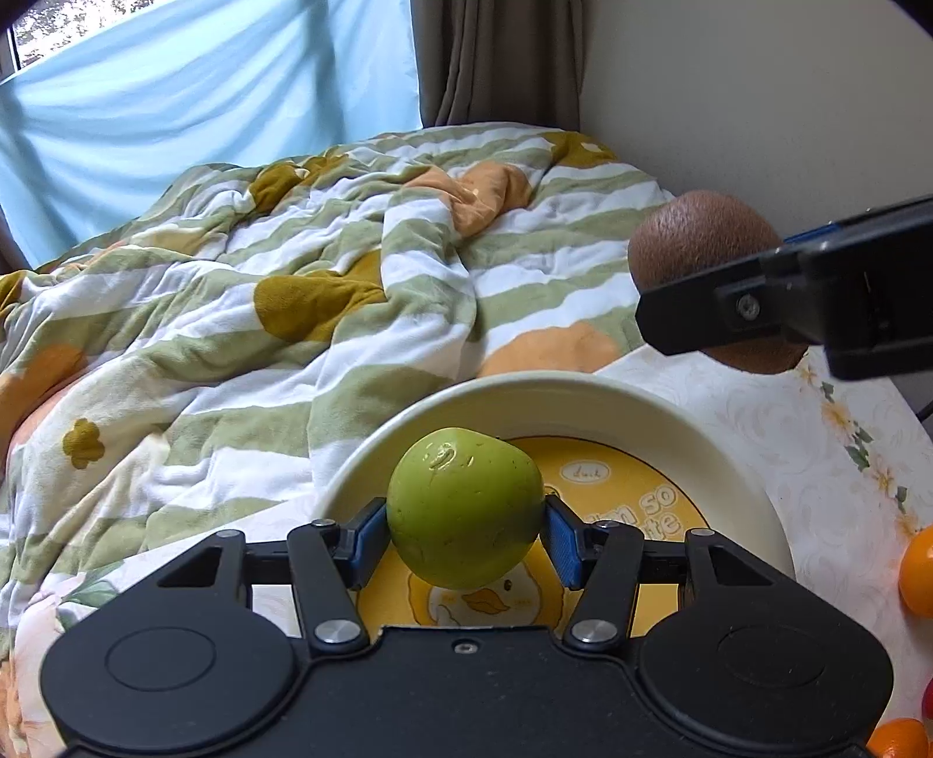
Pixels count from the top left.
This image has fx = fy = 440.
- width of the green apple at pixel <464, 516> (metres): 0.048
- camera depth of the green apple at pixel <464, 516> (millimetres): 119
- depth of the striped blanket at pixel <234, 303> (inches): 18.6
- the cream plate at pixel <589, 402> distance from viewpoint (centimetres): 18.7
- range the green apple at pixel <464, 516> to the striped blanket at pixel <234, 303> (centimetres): 48.2
